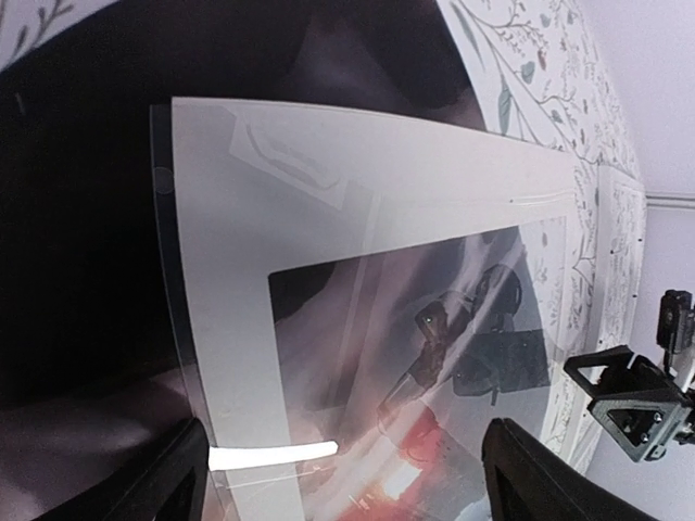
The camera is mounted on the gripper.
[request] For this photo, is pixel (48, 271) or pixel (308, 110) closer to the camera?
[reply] pixel (48, 271)
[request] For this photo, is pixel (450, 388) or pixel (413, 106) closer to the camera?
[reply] pixel (413, 106)
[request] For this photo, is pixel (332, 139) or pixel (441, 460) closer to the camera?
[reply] pixel (332, 139)
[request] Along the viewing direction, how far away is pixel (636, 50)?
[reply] about 13.1in
